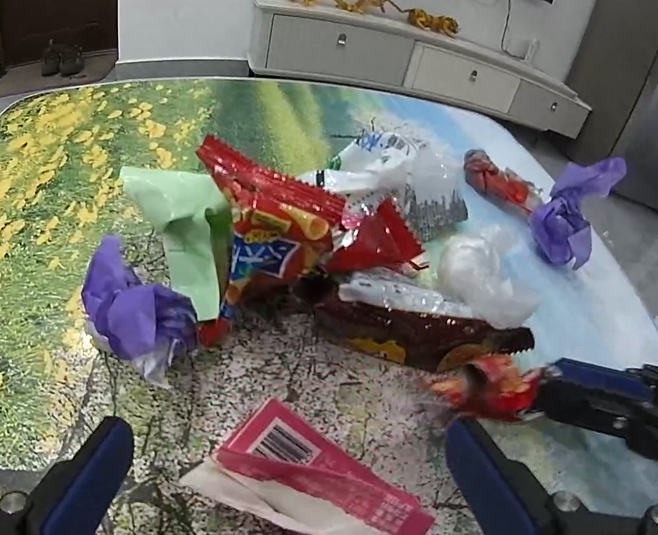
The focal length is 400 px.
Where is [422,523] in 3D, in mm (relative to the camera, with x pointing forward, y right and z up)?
(109, 33, -83)

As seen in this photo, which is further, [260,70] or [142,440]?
[260,70]

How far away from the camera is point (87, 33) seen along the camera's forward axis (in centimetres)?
170.3

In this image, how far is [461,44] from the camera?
1.505 meters

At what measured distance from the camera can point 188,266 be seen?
0.167 metres

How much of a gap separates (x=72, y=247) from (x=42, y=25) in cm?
253.6

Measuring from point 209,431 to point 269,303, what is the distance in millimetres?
68

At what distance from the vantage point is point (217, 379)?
0.493 feet

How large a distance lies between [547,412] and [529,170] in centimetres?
31.5

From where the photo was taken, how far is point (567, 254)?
0.247 meters

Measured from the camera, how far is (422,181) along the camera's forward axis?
23.2 centimetres

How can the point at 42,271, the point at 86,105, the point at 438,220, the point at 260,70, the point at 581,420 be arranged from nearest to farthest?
1. the point at 581,420
2. the point at 42,271
3. the point at 438,220
4. the point at 86,105
5. the point at 260,70

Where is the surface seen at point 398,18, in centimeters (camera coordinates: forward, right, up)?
(153.0, 34.1, 114.3)

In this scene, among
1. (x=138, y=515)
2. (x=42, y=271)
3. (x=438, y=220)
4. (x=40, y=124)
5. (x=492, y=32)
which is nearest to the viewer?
(x=138, y=515)

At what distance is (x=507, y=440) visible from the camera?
0.157m

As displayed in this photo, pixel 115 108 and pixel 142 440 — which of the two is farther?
pixel 115 108

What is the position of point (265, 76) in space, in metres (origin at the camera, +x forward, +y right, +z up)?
(1.474, -0.242, 0.788)

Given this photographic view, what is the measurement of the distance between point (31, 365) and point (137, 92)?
0.303 m

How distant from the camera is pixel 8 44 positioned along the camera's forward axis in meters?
1.534

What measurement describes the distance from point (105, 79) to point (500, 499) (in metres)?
2.006

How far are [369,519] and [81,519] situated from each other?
0.086 m

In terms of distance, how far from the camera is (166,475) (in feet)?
0.386
